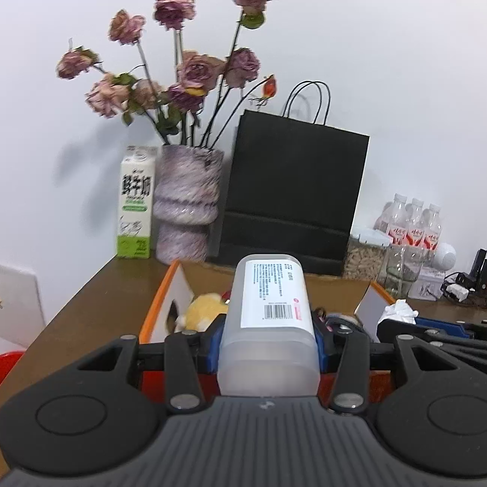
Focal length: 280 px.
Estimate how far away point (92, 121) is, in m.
0.538
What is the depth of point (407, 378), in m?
0.067
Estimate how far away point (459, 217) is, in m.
0.701
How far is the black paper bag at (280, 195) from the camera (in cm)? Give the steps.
Actual size: about 25.5 cm
Opposite edges: (227, 185), (355, 209)
Size in the image = sqrt((355 - 227)^2 + (209 - 185)^2) = 130 px
Depth = focal length * actual size / size in the image = 280 * 25.5 / 130 = 54.9 cm
